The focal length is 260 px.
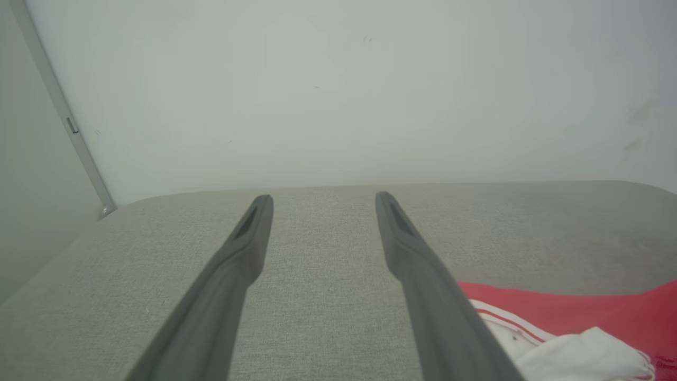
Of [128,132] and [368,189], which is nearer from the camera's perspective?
[368,189]

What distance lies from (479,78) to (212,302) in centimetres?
66.7

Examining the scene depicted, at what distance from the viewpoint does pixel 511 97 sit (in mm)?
591

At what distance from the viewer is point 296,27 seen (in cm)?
51.2

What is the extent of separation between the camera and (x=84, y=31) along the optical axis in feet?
1.611

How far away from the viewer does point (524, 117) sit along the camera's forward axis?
0.616 m

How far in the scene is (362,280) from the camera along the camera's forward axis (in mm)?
279

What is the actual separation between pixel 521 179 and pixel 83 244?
93.5 cm

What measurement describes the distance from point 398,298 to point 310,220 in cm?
17.1

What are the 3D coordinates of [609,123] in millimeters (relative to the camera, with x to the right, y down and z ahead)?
(697, -148, 632)

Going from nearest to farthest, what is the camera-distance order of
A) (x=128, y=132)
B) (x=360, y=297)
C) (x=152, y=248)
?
(x=360, y=297), (x=152, y=248), (x=128, y=132)

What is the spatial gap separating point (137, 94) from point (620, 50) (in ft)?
3.578

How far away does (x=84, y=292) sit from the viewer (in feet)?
0.901

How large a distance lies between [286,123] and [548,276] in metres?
0.530

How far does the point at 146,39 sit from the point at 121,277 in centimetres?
46.9

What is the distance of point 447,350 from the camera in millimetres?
55

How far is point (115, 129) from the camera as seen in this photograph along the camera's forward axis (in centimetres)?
58.6

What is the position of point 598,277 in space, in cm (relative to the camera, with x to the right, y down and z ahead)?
(29.3, 10.9, 27.6)

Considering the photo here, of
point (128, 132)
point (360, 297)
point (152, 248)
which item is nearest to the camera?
point (360, 297)

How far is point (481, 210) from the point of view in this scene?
398 millimetres

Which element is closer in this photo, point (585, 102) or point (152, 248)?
point (152, 248)

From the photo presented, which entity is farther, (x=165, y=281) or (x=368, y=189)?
(x=368, y=189)

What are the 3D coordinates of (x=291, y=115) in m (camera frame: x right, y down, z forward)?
(-0.104, -0.148, 0.590)
